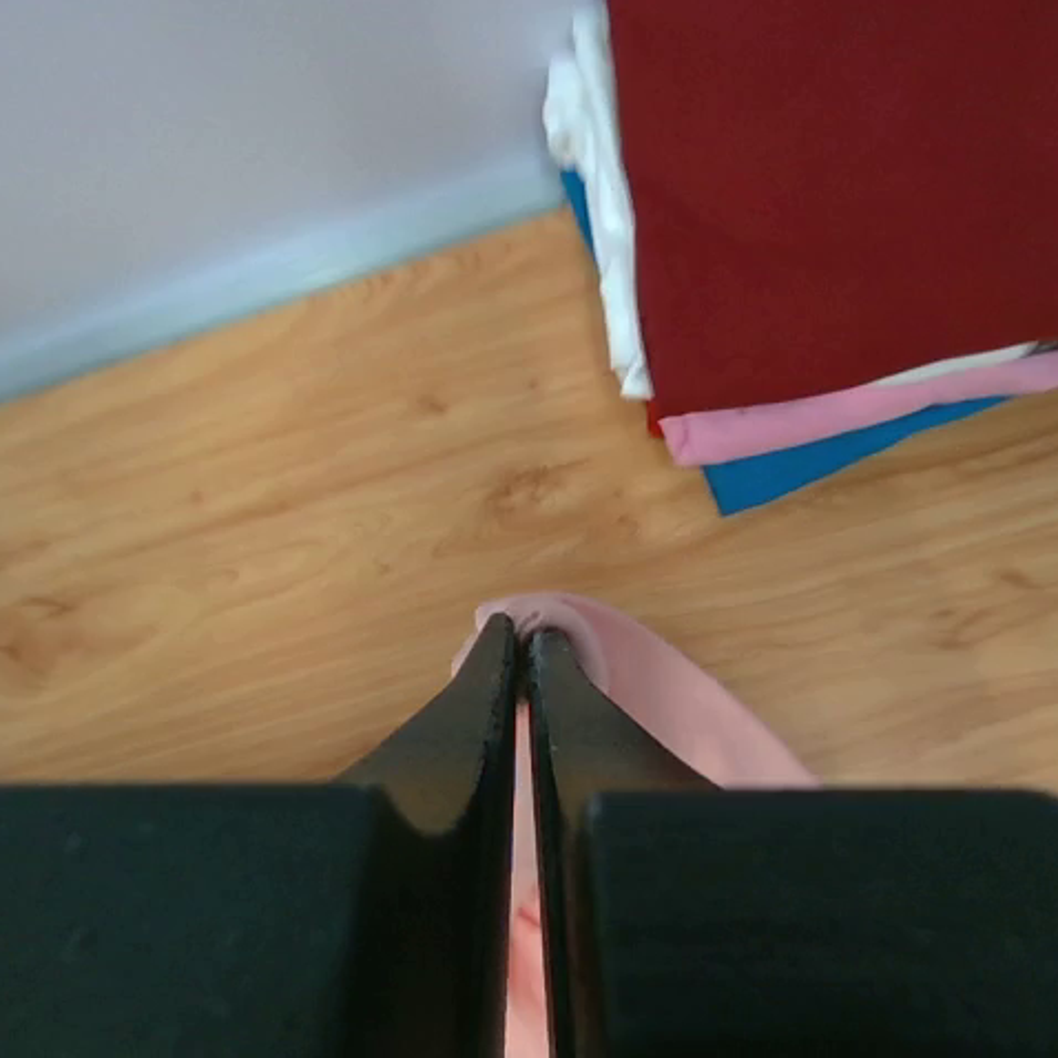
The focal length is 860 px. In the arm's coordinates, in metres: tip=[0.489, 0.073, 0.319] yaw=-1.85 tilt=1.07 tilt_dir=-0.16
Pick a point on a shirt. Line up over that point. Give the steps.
Shirt: at (673, 707)
Where the gripper would land: (646, 674)
Error right in the picture ~ 0.013 m
Error up in the picture ~ -0.016 m
Picture right, in the arm's axes = (cos(yaw), sin(yaw)) = (cos(-1.85), sin(-1.85)) = (-0.276, -0.961)
Picture up, in the arm's axes = (-sin(yaw), cos(yaw)) = (0.961, -0.276)
Move = error right * picture right + error up * picture up = 0.013 * (-0.276, -0.961) + (-0.016) * (0.961, -0.276) = (-0.019, -0.008) m
Goal = tip + move = (0.489, 0.073) + (-0.019, -0.008) = (0.470, 0.065) m
Distance to move = sqrt((-0.019)**2 + (-0.008)**2) = 0.021 m
Lined up before the move (within 0.02 m)? 0.021 >= 0.02, so no
